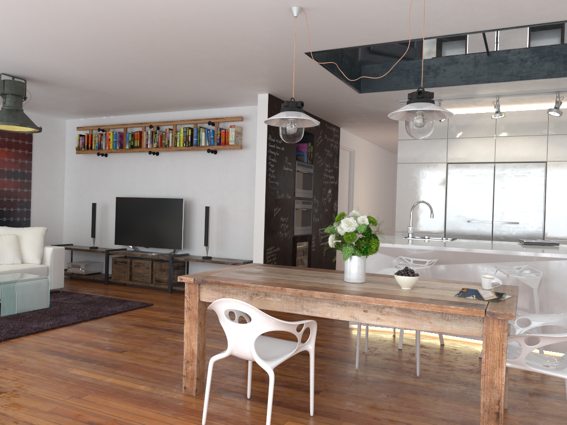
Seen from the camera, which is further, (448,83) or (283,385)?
(448,83)

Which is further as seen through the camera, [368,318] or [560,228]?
[560,228]

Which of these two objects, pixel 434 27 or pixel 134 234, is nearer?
pixel 434 27

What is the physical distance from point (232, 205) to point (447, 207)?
279 cm

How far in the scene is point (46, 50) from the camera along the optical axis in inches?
171

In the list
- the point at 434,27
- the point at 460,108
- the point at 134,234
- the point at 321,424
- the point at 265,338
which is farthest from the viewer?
the point at 134,234

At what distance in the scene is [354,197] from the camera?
8.68 meters

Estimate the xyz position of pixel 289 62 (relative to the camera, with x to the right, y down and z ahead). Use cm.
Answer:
(6, -137, 448)

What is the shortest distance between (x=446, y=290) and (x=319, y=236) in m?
4.46

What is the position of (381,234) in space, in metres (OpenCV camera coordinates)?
(0.61, 0.14, 3.06)

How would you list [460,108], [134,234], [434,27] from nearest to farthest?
1. [434,27]
2. [460,108]
3. [134,234]

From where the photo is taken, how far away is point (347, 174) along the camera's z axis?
8.59 meters

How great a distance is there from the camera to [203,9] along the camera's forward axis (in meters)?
3.33

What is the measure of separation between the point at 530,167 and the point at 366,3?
3.73 m

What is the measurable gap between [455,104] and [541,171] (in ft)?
4.19

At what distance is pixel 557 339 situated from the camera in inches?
96.6

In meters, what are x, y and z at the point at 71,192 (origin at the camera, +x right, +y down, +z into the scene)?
(-3.41, -0.32, 7.89)

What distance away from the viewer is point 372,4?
10.4ft

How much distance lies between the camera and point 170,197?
7008 mm

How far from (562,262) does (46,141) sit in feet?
23.4

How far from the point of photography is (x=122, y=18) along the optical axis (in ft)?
11.6

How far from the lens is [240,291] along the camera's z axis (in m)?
2.91

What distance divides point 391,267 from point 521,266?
3.72ft
